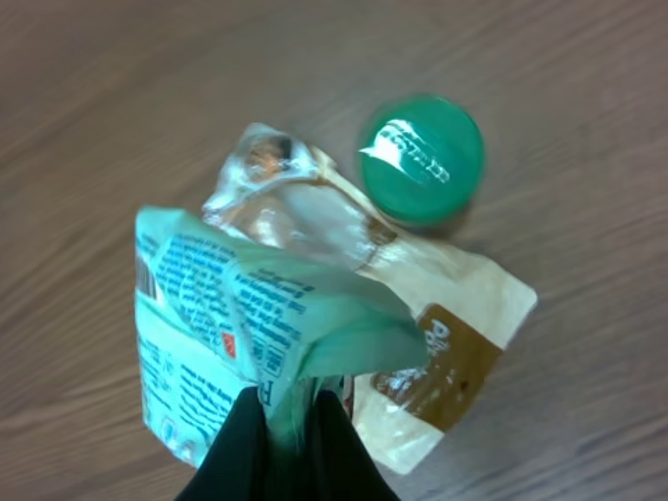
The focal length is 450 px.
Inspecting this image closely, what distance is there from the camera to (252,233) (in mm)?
302

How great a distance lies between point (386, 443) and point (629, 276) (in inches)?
7.55

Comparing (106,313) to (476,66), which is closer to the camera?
(476,66)

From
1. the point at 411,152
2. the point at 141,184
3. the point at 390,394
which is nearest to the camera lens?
the point at 411,152

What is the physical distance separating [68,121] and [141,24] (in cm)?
10.1

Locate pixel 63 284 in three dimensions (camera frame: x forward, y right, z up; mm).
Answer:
(362, -227, -29)

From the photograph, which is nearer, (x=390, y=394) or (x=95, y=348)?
(x=390, y=394)

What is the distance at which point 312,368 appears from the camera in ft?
0.25

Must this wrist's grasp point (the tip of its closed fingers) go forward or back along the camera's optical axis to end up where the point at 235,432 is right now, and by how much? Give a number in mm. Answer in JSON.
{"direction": "back", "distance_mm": 23}

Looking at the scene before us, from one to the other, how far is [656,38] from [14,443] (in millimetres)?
569

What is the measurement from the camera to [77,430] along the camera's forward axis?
0.36 metres

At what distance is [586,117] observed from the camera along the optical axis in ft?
0.99

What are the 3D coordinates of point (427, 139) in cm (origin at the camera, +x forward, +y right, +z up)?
(23.6, 4.8, 5.7)

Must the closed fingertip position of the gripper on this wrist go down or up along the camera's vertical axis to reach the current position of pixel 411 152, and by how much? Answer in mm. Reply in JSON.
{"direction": "up", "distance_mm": 85}

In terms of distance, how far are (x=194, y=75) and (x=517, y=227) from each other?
263 millimetres

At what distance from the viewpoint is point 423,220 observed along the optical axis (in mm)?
239

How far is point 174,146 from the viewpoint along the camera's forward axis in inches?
13.67

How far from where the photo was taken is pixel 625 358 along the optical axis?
0.30 m

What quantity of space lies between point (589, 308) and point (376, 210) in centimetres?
15.0

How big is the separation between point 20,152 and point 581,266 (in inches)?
17.57

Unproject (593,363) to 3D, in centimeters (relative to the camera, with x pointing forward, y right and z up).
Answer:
(30.1, 16.6, -7.3)

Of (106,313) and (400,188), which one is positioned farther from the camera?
(106,313)

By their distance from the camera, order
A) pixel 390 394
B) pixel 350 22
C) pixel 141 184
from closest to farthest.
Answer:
pixel 390 394 → pixel 350 22 → pixel 141 184

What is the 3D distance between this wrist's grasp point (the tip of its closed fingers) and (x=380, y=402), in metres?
0.22

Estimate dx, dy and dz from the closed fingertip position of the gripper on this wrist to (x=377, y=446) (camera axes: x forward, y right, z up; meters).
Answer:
(0.222, 0.037, -0.101)

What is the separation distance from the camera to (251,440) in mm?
69

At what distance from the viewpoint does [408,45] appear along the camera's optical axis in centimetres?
32.0
